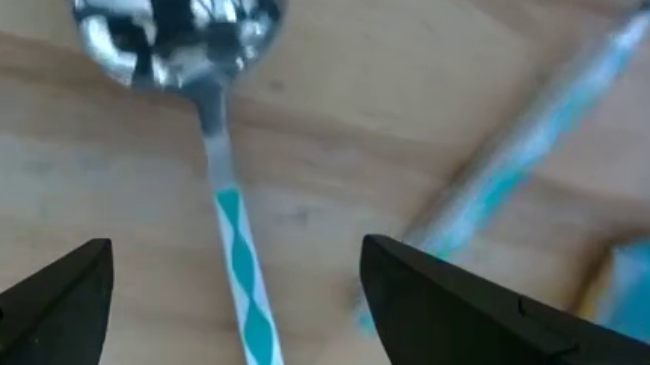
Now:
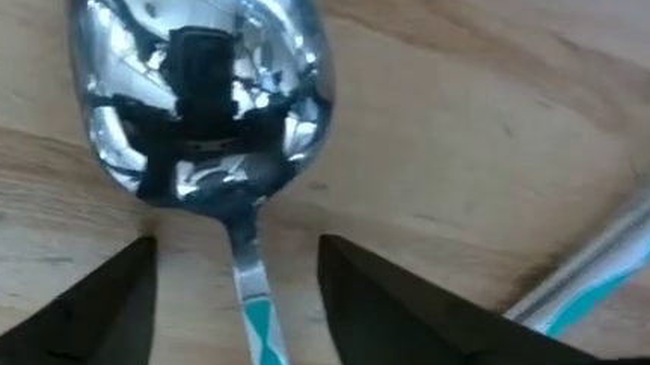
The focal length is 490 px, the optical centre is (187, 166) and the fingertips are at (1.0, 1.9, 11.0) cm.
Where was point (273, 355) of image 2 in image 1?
[244, 244]
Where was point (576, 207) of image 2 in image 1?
[492, 103]
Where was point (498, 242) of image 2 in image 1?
[430, 137]
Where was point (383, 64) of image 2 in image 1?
out of view
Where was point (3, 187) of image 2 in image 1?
out of view
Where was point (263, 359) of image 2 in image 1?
[234, 250]
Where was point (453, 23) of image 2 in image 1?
out of view
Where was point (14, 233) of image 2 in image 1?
[0, 140]
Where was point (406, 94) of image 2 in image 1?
out of view
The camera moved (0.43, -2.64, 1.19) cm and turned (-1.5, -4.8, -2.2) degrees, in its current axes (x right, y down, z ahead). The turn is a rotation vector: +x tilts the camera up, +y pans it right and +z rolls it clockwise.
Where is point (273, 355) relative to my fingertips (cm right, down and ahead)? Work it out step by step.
Match in image 1: (244, 244)
Lens distortion: small
Corrected for the turn = (244, 244) rotated by (1.5, 4.8, 2.2) degrees = (283, 235)
Shift in y = 235 - 355 = -120 px
Pixels from centre = 235 - 166 = 69 px
Depth = (focal length · move down - pixels from centre · move ahead) / shift = (490 · (-2.64) - 69 · 1.19) / (-120) = (-1293.6 - 82.11) / (-120) = -1375.71 / (-120) = 11.5 cm
Right of the camera = (x - centre x) · depth / focal length = (273 - 187) · 11.5 / 490 = 2.0 cm
Down from the camera = (y - centre y) · depth / focal length = (355 - 166) · 11.5 / 490 = 4.4 cm
Offset = (right, down, depth) - fingertips = (2.0, 4.4, 11.5) - (1.0, 1.9, 11.0) = (1.0, 2.5, 0.5) cm
Is that point where the fingertips would close? no
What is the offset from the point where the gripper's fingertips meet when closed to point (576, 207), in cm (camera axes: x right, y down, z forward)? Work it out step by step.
Match in image 1: (492, 103)
Lens distortion: small
Corrected for the turn = (492, 103) rotated by (1.5, 4.8, 2.2) degrees = (556, 99)
Shift in y = 99 - 207 = -108 px
Pixels from centre = 99 - 166 = -67 px
Depth = (focal length · move down - pixels from centre · move ahead) / shift = (490 · (-2.64) - (-67) · 1.19) / (-108) = (-1293.6 - (-79.73)) / (-108) = -1213.87 / (-108) = 11.2 cm
Right of the camera = (x - centre x) · depth / focal length = (576 - 187) · 11.2 / 490 = 8.9 cm
Down from the camera = (y - centre y) · depth / focal length = (207 - 166) · 11.2 / 490 = 0.9 cm
Offset = (right, down, depth) - fingertips = (8.9, 0.9, 11.2) - (1.0, 1.9, 11.0) = (7.9, -1.0, 0.2) cm
Is that point where the fingertips would close? no
